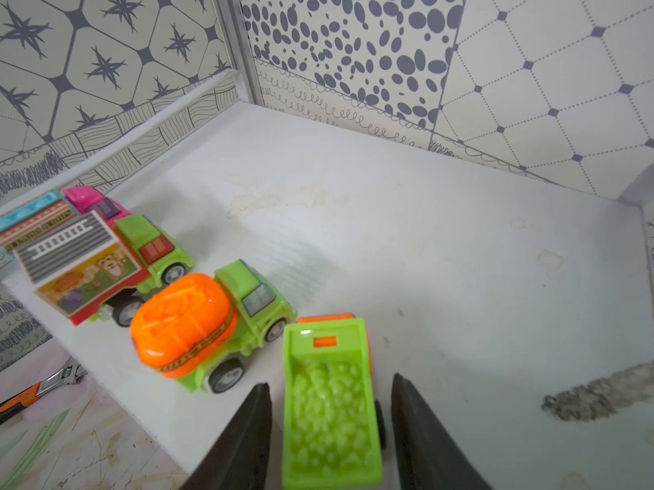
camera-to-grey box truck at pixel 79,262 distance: 10.0 cm
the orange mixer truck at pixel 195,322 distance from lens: 8.8 cm
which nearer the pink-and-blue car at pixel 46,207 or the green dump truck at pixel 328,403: the green dump truck
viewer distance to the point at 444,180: 16.7 cm
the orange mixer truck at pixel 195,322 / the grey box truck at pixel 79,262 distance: 5.2 cm
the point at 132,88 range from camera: 43.0 cm
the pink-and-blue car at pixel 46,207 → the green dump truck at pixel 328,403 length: 14.9 cm
